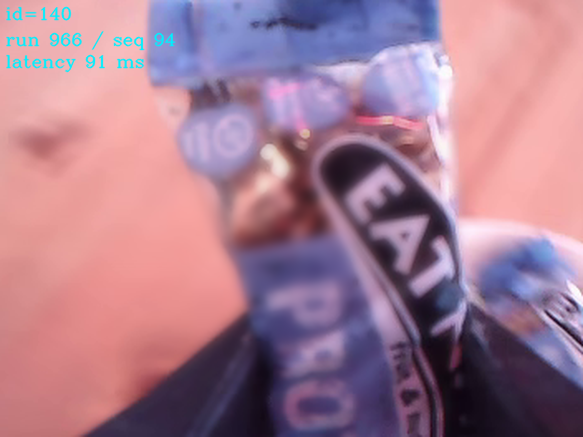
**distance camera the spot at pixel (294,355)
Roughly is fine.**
The distance between the camera and the spot at pixel (294,355) comes out to 10 centimeters.

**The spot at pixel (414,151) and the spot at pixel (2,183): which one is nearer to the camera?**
Weighing the spot at pixel (414,151) against the spot at pixel (2,183) for camera distance, the nearer is the spot at pixel (414,151).

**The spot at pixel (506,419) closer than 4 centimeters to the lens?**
no

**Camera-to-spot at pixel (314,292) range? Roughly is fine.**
The spot at pixel (314,292) appears at a camera distance of 10 centimeters.

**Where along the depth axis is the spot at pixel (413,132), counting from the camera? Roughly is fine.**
Judging by eye, the spot at pixel (413,132) is 9 centimeters from the camera.

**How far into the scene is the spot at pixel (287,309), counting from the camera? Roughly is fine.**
The picture puts the spot at pixel (287,309) at a depth of 10 centimeters.

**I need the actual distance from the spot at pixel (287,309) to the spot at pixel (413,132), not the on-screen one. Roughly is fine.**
distance from the spot at pixel (287,309) to the spot at pixel (413,132) is roughly 3 centimeters

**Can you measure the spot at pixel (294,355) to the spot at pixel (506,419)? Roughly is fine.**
The estimated distance from the spot at pixel (506,419) to the spot at pixel (294,355) is 3 centimeters.

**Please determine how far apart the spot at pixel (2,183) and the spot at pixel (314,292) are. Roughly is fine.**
The vector from the spot at pixel (2,183) to the spot at pixel (314,292) has a length of 27 centimeters.

